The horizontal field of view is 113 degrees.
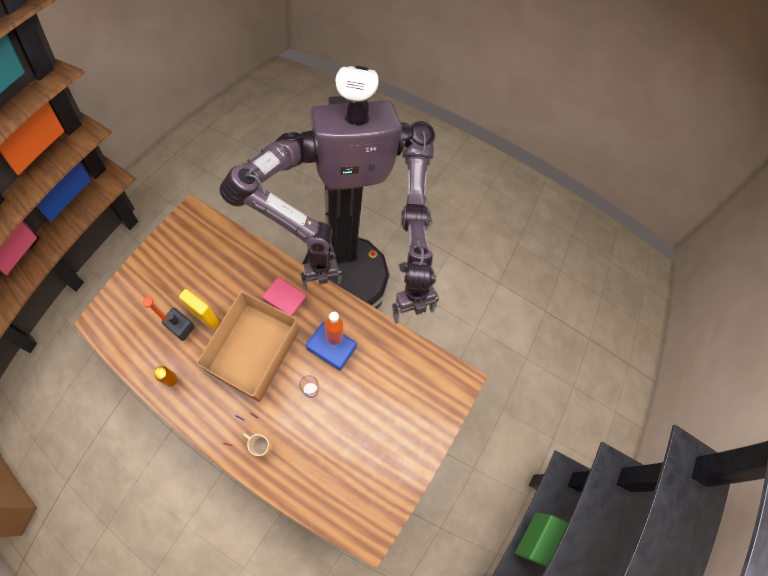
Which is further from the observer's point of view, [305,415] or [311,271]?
[305,415]

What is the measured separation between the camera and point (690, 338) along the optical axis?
7.253ft

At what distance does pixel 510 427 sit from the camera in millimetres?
2181

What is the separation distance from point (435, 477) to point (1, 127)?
2.929 m

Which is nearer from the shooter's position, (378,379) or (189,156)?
(378,379)

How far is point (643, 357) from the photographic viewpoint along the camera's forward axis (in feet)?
8.175

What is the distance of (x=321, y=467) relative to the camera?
1327 mm

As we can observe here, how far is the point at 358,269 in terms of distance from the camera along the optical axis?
2.252m

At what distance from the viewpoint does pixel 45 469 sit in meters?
1.644

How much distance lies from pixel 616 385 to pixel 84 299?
3.859 m

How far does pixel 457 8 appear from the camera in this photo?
2.536 meters

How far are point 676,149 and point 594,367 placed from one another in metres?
1.903

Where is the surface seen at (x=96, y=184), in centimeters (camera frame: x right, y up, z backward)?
(-183.1, 65.9, -193.7)

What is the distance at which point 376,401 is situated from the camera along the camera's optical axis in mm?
1465

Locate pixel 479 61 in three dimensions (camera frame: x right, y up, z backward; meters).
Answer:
(0.813, 1.928, -2.848)

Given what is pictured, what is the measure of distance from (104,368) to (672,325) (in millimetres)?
4193

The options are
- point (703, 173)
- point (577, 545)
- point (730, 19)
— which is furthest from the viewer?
point (703, 173)

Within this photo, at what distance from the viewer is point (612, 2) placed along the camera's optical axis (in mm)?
1843

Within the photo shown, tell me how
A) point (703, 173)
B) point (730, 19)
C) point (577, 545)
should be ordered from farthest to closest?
point (703, 173) > point (730, 19) > point (577, 545)

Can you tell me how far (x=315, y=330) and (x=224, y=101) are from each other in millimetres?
2852

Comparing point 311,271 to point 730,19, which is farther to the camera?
point 730,19

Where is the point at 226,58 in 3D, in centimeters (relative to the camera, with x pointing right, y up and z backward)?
(-149.9, 218.5, -303.6)

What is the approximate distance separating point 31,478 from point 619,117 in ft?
16.652
